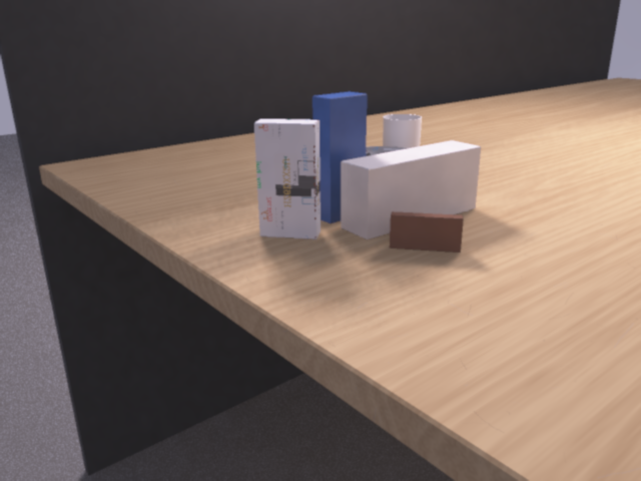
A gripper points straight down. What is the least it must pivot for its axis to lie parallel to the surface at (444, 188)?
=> About 0 degrees
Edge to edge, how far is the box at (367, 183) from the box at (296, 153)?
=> About 2.3 cm
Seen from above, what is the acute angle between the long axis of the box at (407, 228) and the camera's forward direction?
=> About 79 degrees
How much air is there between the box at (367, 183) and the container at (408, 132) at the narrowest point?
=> About 20.6 cm
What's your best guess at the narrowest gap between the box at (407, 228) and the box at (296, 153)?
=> About 7.2 cm
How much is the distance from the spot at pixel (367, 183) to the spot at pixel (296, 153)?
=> About 7.2 cm
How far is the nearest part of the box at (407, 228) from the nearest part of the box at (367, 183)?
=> About 2.1 cm
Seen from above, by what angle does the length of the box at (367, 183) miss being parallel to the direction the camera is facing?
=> About 54 degrees
